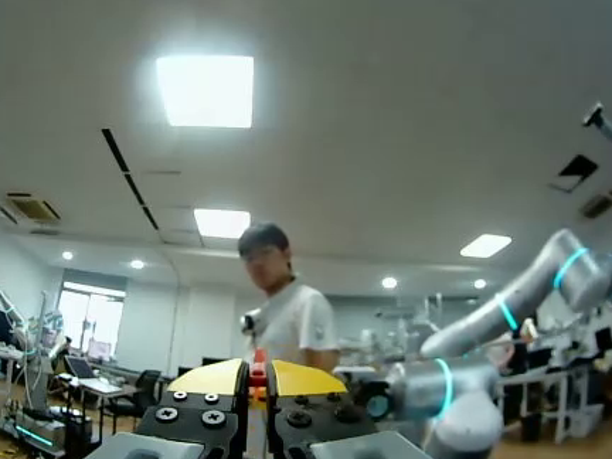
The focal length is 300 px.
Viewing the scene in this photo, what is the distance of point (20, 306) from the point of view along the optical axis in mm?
3121

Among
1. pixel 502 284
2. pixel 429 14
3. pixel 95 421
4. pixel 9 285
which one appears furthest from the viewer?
pixel 502 284

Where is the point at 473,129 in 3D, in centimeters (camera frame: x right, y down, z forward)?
(135.0, -77.3, 201.5)

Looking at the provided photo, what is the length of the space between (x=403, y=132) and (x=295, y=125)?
0.81m

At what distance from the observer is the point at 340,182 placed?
8.663 feet

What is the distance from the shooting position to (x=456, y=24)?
1.27 meters

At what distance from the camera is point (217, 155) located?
2.26m

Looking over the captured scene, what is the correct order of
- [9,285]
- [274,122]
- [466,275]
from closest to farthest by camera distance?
[274,122] < [9,285] < [466,275]

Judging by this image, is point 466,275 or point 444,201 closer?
point 444,201

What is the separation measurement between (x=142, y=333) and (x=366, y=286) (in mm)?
3799

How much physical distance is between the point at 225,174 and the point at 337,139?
100.6 cm

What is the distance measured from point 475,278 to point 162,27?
570.4 cm

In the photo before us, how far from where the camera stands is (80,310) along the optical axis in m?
4.14

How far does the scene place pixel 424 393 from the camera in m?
0.38

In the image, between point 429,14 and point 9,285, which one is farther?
point 9,285

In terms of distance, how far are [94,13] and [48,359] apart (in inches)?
108.97

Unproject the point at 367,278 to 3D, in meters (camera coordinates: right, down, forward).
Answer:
(0.967, 0.750, 4.563)

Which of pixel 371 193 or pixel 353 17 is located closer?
pixel 353 17

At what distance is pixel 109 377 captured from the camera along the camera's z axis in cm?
202.1

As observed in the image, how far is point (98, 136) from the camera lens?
1885mm

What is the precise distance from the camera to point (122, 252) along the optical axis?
12.272 ft

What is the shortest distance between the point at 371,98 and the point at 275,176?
108.8 cm

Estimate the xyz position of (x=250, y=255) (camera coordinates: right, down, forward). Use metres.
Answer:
(-0.195, 0.092, 1.038)
